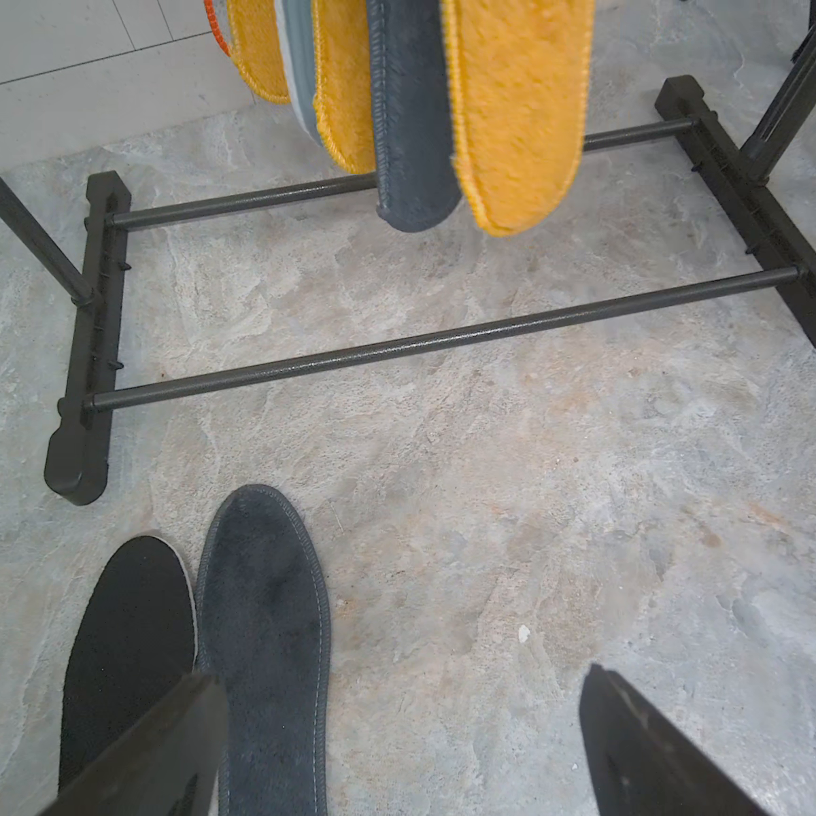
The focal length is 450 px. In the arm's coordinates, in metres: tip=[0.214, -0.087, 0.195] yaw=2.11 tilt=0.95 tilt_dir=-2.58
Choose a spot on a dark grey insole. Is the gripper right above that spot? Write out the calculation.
Dark grey insole: pixel (264, 636)
Where the gripper would land: (414, 685)
Error right in the picture ≈ -0.089 m
Error up in the picture ≈ 0.024 m
Picture right, in the arm's axes = (cos(yaw), sin(yaw)) = (cos(2.11), sin(2.11)) = (-0.513, 0.858)
Picture up, in the arm's axes = (-sin(yaw), cos(yaw)) = (-0.858, -0.513)
Move = error right × picture right + error up × picture up = -0.089 × (-0.513, 0.858) + 0.024 × (-0.858, -0.513) = (0.025, -0.089) m
Goal = tip + move = (0.214, -0.087) + (0.025, -0.089) = (0.239, -0.176) m
Distance to move = √(0.025² + (-0.089)²) = 0.092 m
Lined up (within 0.02 m)? 0.092 ≥ 0.02, so no
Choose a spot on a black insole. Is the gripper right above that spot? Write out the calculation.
Black insole: pixel (131, 649)
Where the gripper would land: (414, 685)
Error right in the picture ≈ -0.166 m
Error up in the picture ≈ 0.018 m
Picture right, in the arm's axes = (cos(yaw), sin(yaw)) = (cos(2.11), sin(2.11)) = (-0.513, 0.858)
Picture up, in the arm's axes = (-sin(yaw), cos(yaw)) = (-0.858, -0.513)
Move = error right × picture right + error up × picture up = -0.166 × (-0.513, 0.858) + 0.018 × (-0.858, -0.513) = (0.070, -0.152) m
Goal = tip + move = (0.214, -0.087) + (0.070, -0.152) = (0.284, -0.239) m
Distance to move = √(0.070² + (-0.152)²) = 0.167 m
Lined up (within 0.02 m)? 0.167 ≥ 0.02, so no
